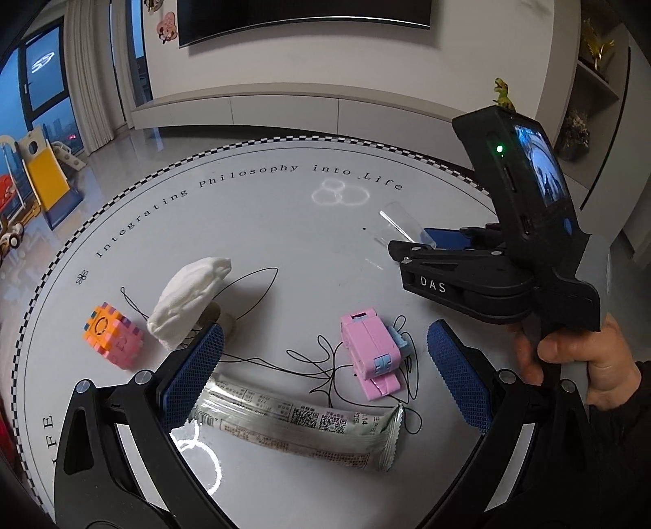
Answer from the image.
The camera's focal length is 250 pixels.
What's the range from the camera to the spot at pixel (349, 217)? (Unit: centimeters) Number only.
27.3
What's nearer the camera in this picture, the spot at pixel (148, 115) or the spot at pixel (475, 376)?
spot at pixel (475, 376)
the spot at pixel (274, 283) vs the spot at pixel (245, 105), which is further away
spot at pixel (245, 105)
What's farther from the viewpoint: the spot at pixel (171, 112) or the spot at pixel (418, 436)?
spot at pixel (171, 112)
